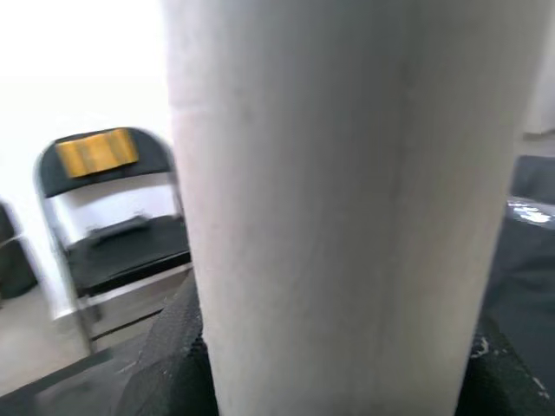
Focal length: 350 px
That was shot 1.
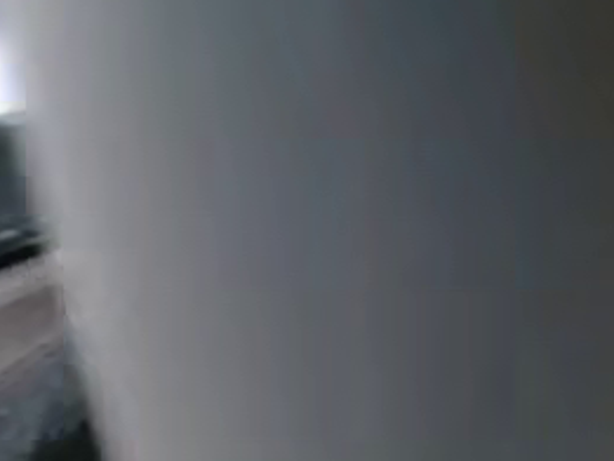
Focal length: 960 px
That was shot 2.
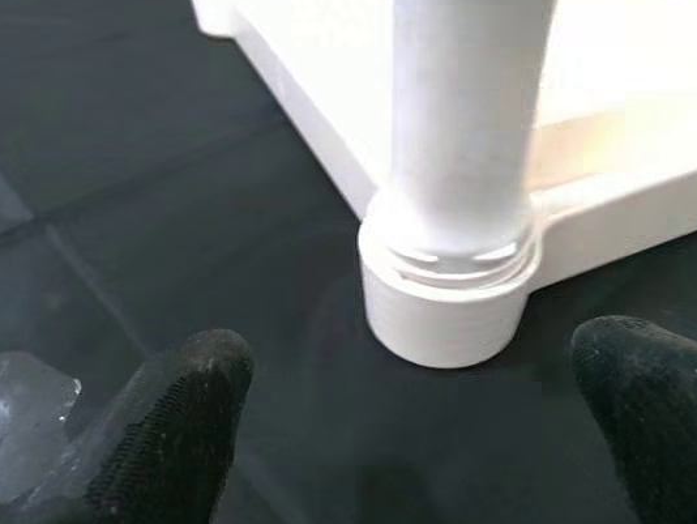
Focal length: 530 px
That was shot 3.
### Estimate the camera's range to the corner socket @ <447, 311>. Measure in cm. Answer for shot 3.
I'd estimate 15.2 centimetres.

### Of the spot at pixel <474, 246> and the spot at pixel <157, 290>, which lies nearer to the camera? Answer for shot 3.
The spot at pixel <474, 246> is nearer the lens.

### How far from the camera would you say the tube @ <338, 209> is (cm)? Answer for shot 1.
It's roughly 4.8 centimetres from the lens.

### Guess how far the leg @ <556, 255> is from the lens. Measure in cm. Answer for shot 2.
I'd estimate 5.0 centimetres.

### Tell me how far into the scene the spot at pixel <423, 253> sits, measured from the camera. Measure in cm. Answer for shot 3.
I'd estimate 14.7 centimetres.

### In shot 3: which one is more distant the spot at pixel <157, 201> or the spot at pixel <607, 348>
That's the spot at pixel <157, 201>.

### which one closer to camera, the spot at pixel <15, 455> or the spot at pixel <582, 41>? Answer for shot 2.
The spot at pixel <582, 41>, by the look of it.

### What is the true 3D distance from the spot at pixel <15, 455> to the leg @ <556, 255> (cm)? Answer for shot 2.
Looks like 4.3 centimetres.

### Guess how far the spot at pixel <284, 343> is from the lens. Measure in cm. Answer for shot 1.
Depth: 5.8 centimetres.

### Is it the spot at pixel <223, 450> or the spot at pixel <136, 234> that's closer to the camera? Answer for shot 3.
Should be the spot at pixel <223, 450>.

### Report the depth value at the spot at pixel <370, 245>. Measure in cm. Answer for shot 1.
Close to 5.0 centimetres.

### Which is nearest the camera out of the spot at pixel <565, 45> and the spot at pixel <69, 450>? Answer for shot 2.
The spot at pixel <565, 45>, it seems.

